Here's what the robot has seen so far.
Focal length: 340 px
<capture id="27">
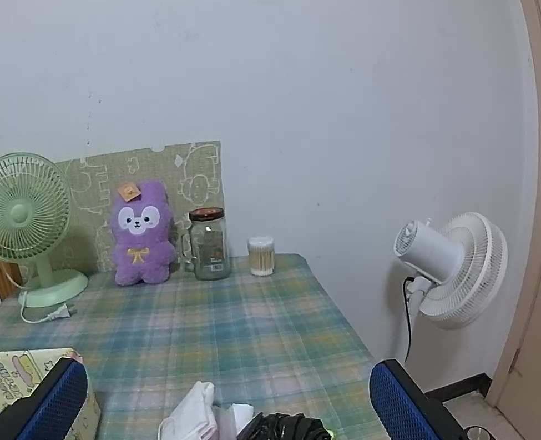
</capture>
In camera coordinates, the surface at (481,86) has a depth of 83.8 cm.
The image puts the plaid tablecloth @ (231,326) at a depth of 51.5 cm.
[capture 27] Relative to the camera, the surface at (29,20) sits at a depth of 57.9 cm.
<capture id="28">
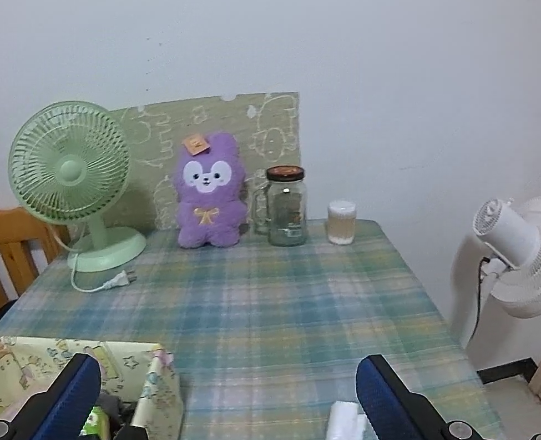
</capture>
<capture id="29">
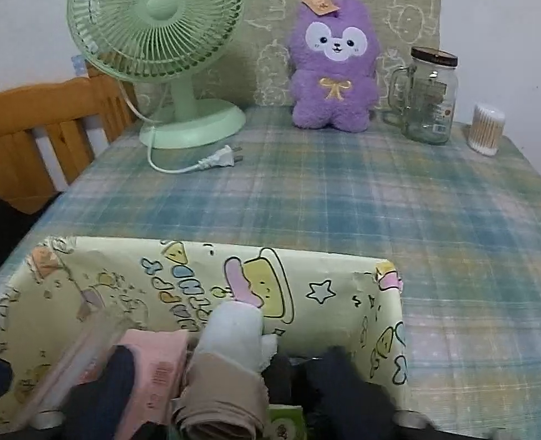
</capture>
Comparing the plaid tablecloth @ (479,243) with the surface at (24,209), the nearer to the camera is the plaid tablecloth @ (479,243).
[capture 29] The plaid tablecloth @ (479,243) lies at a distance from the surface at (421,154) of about 18.6 cm.
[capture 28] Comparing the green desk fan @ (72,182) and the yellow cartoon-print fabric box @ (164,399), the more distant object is the green desk fan.
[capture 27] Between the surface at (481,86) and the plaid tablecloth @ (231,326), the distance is 97.1 cm.
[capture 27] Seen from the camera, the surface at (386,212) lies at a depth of 86.7 cm.
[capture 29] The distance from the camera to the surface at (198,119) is 50.4 cm.
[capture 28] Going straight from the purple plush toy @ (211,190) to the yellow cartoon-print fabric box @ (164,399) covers 43.1 cm.
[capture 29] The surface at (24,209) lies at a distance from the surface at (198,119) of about 63.6 cm.
